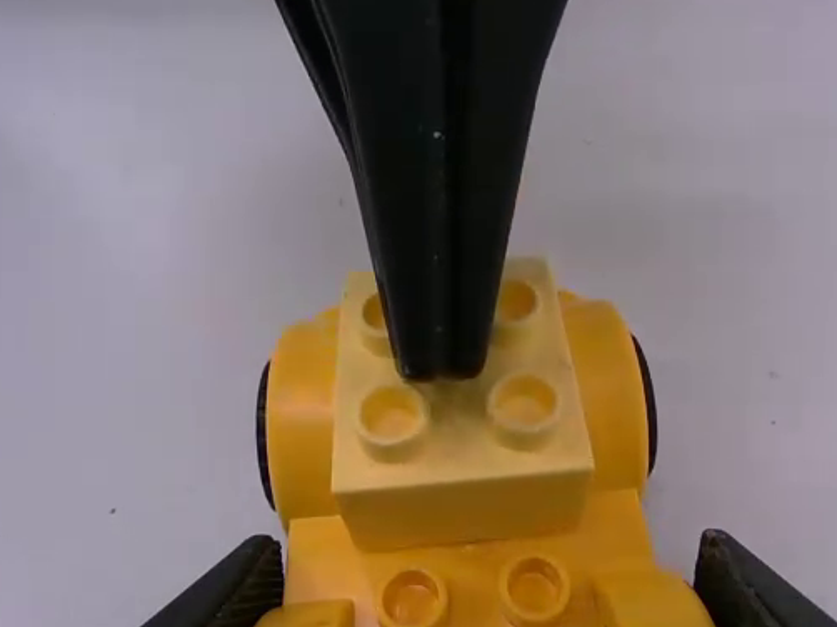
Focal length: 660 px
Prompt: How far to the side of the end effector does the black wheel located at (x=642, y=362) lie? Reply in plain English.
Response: To line the gripper up with the black wheel located at (x=642, y=362), it needs to move 24 mm to the right.

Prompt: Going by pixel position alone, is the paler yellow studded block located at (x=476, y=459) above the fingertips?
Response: Yes.

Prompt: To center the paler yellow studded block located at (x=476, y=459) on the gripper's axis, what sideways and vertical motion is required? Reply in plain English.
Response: The gripper is lined up with the paler yellow studded block located at (x=476, y=459) once it moves 2 mm to the left and 27 mm up.

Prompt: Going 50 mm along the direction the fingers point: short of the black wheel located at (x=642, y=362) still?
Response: no

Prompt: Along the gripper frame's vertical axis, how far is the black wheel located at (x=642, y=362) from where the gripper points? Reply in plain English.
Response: From the hand camera's perspective, the black wheel located at (x=642, y=362) is offset from the gripper centerline by 24 mm up.

